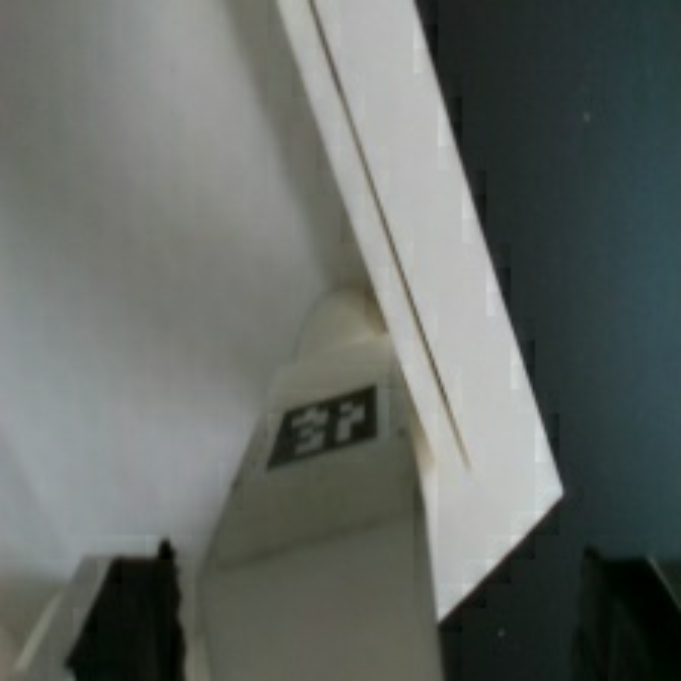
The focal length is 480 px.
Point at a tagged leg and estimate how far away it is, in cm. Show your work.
Position in the image: (320, 503)
Opposite edges: (228, 501), (419, 483)
Apparent size = sqrt((419 - 228)^2 + (501 - 483)^2) = 192 px
Real size: about 4.0 cm
Distance = focal length * real size / apparent size = 480 * 4.0 / 192 = 10.0 cm
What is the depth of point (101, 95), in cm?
14.2
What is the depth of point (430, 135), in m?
0.12
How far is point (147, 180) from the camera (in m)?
0.15
